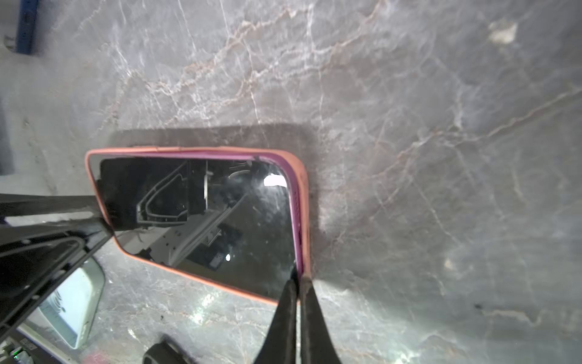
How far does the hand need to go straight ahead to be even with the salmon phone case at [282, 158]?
2.3 centimetres
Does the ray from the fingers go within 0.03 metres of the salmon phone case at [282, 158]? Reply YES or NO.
NO
